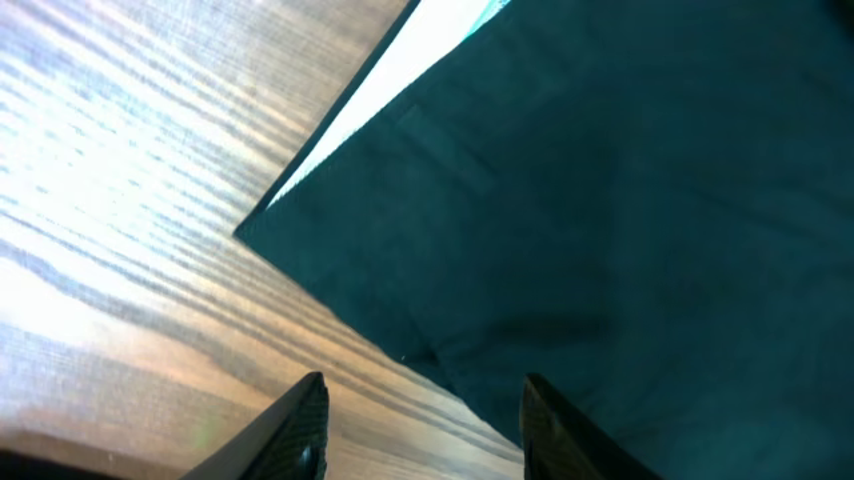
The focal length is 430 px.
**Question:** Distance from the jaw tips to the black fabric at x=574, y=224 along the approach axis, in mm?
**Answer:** Approximately 101 mm.

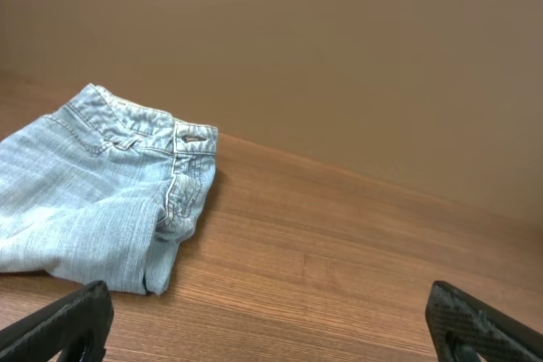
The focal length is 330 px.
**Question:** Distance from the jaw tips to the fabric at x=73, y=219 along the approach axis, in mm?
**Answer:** Approximately 147 mm.

